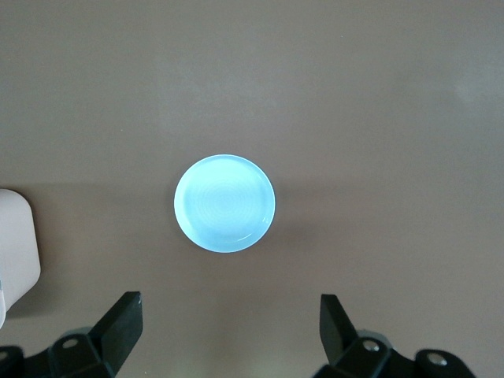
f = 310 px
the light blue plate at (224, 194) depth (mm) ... 572
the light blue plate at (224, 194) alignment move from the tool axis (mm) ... 40 left, 3 up
